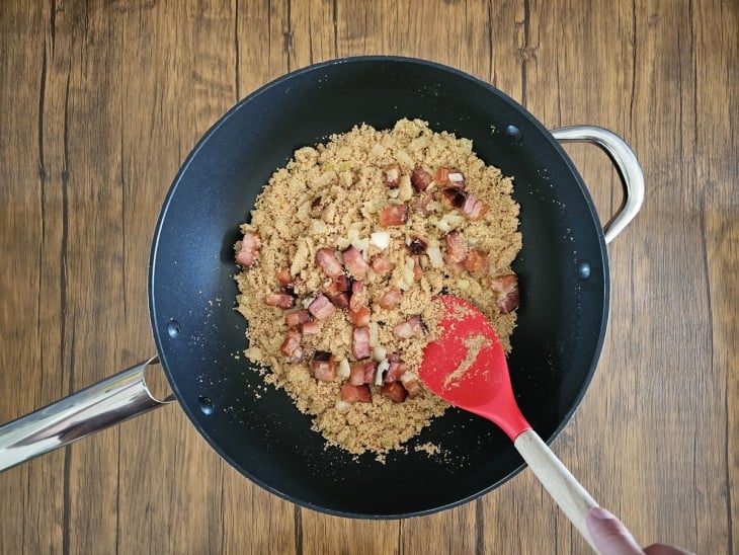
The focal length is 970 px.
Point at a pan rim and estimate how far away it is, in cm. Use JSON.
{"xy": [217, 129], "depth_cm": 66.1}
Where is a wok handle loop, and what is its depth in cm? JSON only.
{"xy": [622, 166], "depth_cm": 67.0}
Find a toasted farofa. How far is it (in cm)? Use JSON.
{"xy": [345, 220], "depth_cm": 68.9}
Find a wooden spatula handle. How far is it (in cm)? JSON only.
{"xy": [557, 480], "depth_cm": 58.3}
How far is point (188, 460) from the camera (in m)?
0.748
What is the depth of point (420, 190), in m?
0.705
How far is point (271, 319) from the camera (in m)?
0.703
